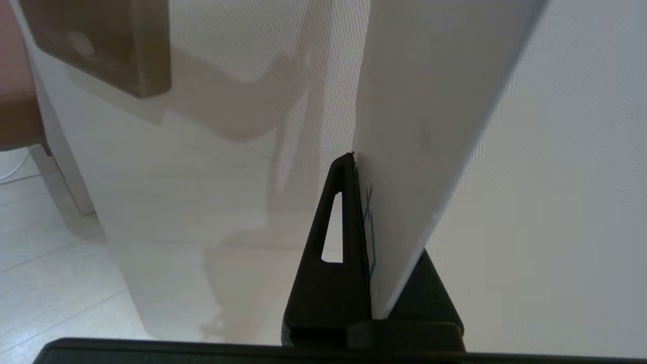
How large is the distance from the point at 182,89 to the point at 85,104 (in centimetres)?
9.8

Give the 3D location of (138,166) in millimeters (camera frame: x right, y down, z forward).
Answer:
(-153, -11, 273)

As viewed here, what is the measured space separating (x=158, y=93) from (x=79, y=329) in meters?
0.899

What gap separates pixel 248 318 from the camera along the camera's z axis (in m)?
0.440

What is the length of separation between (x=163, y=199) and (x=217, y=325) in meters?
0.311

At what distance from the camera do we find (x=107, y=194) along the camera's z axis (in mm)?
328

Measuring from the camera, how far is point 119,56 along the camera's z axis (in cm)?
18.4

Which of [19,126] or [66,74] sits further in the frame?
[19,126]

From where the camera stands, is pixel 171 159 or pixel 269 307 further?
pixel 269 307

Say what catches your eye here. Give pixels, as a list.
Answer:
- sign (430, 100)

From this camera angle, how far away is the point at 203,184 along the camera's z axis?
0.840 feet

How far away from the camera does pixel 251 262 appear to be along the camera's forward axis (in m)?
0.319

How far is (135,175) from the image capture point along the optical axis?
0.932ft

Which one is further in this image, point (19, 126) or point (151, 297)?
point (19, 126)

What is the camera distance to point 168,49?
0.177 meters

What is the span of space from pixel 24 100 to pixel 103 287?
0.499 m

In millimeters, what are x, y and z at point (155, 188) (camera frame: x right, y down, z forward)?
(-145, 8, 286)

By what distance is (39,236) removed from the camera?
912 mm
